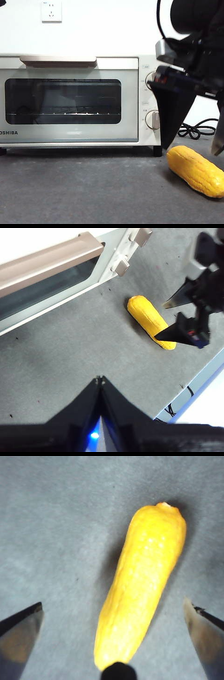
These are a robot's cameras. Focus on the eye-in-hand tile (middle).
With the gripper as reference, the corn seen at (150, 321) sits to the right.
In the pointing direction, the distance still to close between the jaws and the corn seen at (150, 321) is 0.303 m.
